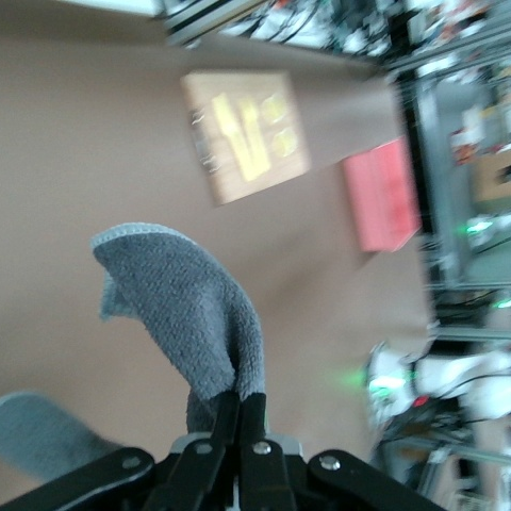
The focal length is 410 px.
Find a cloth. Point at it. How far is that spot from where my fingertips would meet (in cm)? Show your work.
Where the fingertips would meet: pixel (242, 415), depth ≈ 16.4 cm
Cloth: pixel (187, 309), depth ≈ 15.2 cm
Forward = object depth - fingertip depth = 15.2 - 16.4 = -1.2 cm
Right of the fingertips ≈ -1.9 cm
Down from the fingertips ≈ -4.4 cm
Distance = sqrt(forward^2 + right^2 + down^2) = sqrt((-1.2)^2 + (-1.9)^2 + (-4.4)^2) = 4.9 cm
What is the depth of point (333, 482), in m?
0.101
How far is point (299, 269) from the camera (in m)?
1.015
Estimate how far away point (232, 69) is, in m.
0.856
